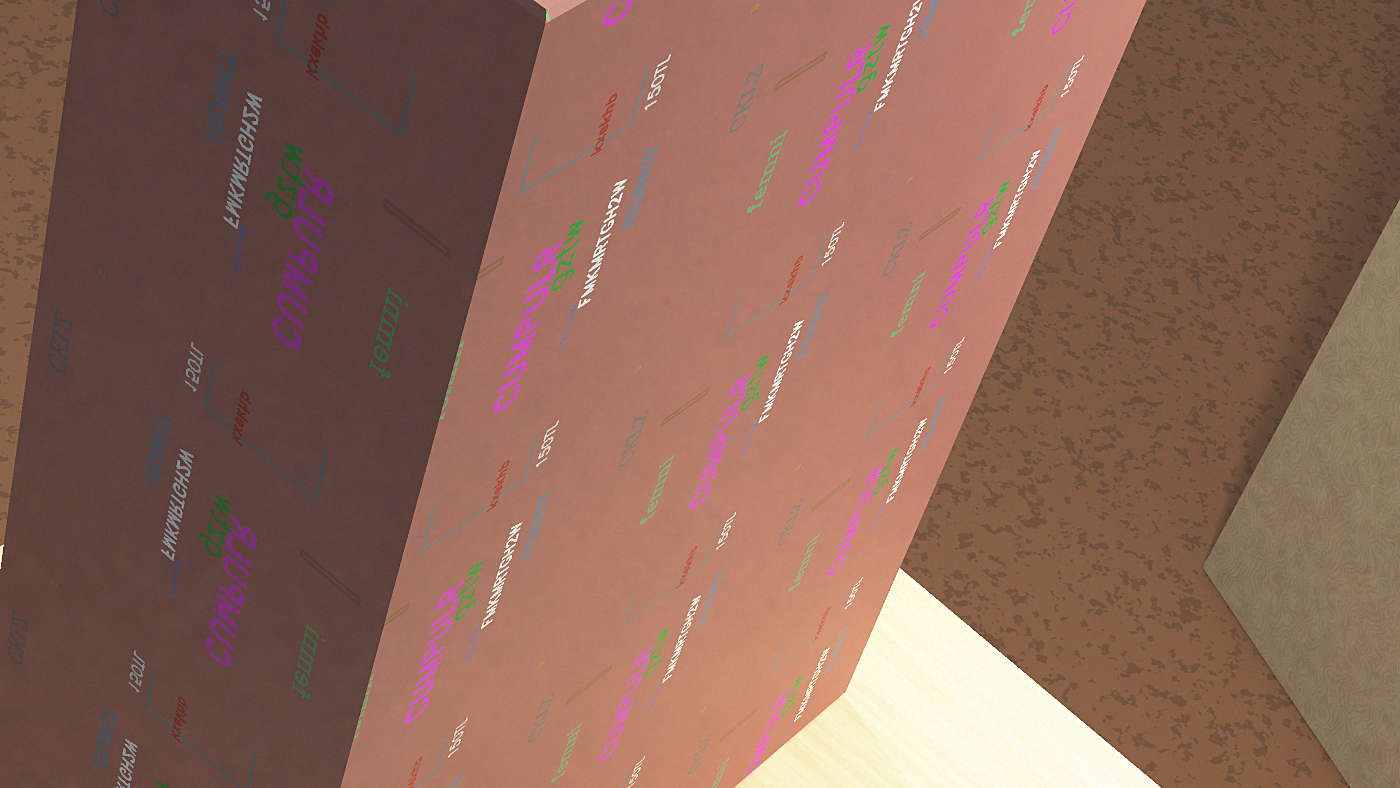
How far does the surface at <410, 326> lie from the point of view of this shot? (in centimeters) 34.8 cm
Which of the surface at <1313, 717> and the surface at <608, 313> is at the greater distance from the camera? the surface at <1313, 717>
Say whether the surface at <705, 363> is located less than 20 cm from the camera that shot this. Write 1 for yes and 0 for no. 0
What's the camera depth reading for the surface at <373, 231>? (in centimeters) 34.4 cm
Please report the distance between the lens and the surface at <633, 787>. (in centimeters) 50.3 cm
